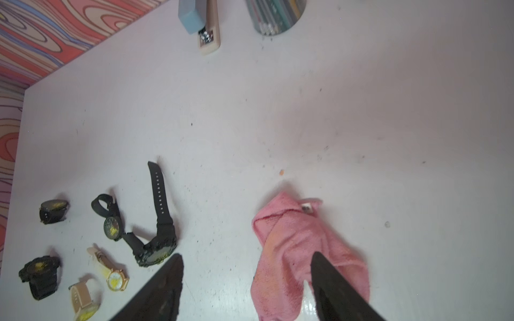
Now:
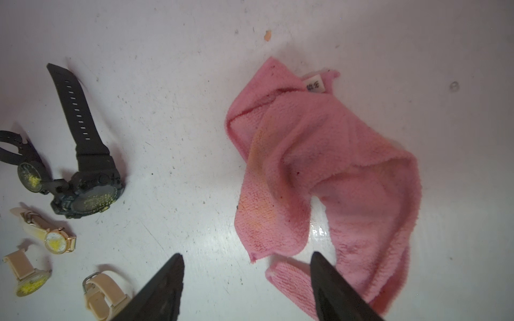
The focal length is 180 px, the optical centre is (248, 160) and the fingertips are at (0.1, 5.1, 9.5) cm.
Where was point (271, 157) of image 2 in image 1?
[278, 250]
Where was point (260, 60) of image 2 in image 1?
[276, 185]
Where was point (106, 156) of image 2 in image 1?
[171, 225]
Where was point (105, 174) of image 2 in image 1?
[170, 239]
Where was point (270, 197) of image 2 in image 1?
[276, 274]
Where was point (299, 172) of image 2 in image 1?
[295, 263]
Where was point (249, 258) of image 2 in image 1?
[259, 319]
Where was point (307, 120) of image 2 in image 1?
[301, 232]
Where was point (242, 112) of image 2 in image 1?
[263, 217]
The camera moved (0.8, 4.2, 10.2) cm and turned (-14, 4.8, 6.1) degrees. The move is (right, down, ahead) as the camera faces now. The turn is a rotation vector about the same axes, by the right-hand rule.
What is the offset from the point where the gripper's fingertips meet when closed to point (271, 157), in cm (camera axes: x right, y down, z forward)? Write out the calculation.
Same point in image 1: (278, 250)
Lens distortion: small, but non-square pixels can throw off triangulation
Estimated depth ≈ 12.5 cm
Right of the camera = (x - centre x) · depth / focal length = (271 - 248) · 12.5 / 180 = 1.6 cm
Down from the camera = (y - centre y) · depth / focal length = (157 - 160) · 12.5 / 180 = -0.2 cm
Offset = (right, down, depth) - fingertips = (1.6, -0.2, 12.5) - (0.1, 5.1, 9.5) = (1.5, -5.3, 3.0) cm
Between the fingers? no
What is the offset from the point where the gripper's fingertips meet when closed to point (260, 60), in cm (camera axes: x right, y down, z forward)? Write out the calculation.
Same point in image 1: (276, 185)
Lens distortion: small, but non-square pixels can throw off triangulation
Estimated depth ≈ 14.4 cm
Right of the camera ≈ 1.0 cm
Down from the camera ≈ -7.4 cm
Offset = (right, down, depth) - fingertips = (1.0, -7.4, 14.4) - (0.1, 5.1, 9.5) = (0.9, -12.5, 4.9) cm
Between the fingers? no
